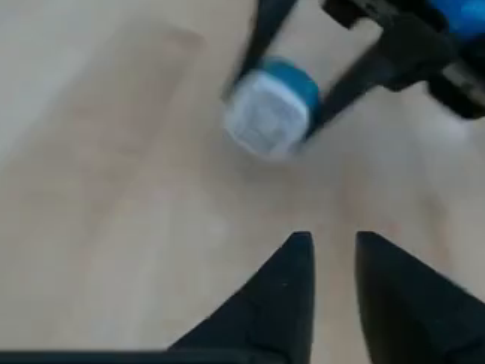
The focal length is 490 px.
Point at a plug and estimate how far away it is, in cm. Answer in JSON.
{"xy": [270, 109], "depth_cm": 18.8}
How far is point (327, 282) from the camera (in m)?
0.193
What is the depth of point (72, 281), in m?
0.158
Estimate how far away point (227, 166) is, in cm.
22.6
